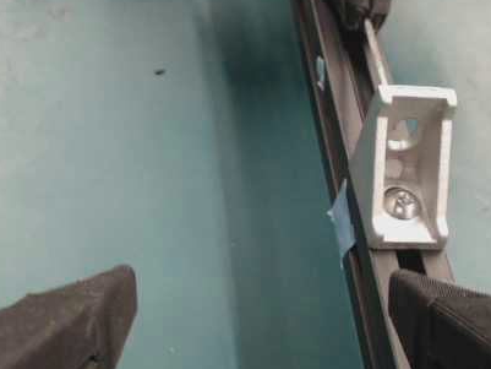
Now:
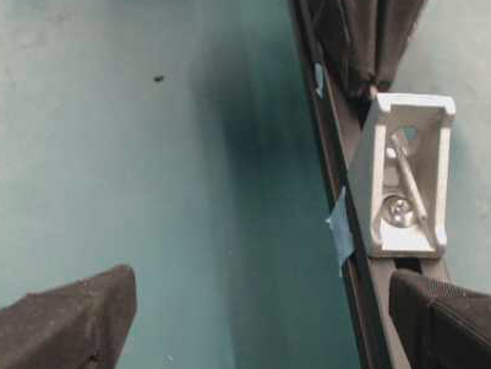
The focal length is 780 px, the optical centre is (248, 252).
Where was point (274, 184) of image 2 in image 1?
[276, 177]
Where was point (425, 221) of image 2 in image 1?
[427, 213]
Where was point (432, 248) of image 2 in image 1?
[434, 239]
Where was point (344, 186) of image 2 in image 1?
[345, 178]
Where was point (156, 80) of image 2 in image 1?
[156, 73]
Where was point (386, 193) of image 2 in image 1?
[387, 184]
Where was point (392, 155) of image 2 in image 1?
[393, 146]
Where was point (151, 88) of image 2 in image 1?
[151, 82]
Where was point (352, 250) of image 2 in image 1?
[353, 242]
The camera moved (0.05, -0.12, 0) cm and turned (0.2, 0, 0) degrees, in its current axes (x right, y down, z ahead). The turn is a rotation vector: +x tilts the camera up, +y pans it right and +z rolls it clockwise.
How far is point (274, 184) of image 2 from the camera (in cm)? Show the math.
Same point in image 1: (276, 177)
Lens distortion: small
Without the rotation = (276, 177) rotated by (-0.2, 0, 0) degrees = (276, 180)
Parallax in y = 180 - 184 = -4 px, too small to triangulate
Depth by eye ≈ 24.6 cm
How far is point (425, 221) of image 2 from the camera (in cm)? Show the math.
Same point in image 1: (427, 213)
Lens distortion: small
Without the rotation = (427, 213) rotated by (-0.2, 0, 0) degrees = (427, 216)
Parallax in y = 216 - 221 = -5 px, too small to triangulate
Depth by eye ≈ 18.9 cm
